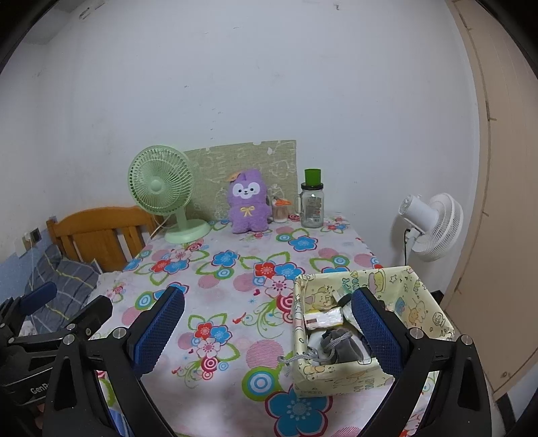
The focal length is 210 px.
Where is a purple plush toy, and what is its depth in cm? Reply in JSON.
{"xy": [249, 213], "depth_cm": 65.8}
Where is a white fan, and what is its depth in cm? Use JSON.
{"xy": [436, 222], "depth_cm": 59.2}
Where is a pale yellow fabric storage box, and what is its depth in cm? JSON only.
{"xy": [404, 294], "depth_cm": 27.4}
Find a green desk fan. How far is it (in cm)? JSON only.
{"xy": [161, 178], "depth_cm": 51.2}
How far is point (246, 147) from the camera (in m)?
0.702
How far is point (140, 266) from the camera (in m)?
0.525
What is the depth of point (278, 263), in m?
0.504
